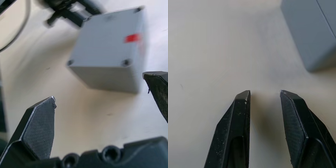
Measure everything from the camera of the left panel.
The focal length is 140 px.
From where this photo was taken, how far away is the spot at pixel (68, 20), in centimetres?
It's about 22.7 cm away.

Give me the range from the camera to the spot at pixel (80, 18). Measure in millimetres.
The depth is 218 mm.

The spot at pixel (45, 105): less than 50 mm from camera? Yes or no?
No

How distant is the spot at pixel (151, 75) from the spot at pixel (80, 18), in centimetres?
My estimate is 17.0 cm.

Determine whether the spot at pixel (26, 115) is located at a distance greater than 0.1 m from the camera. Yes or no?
No

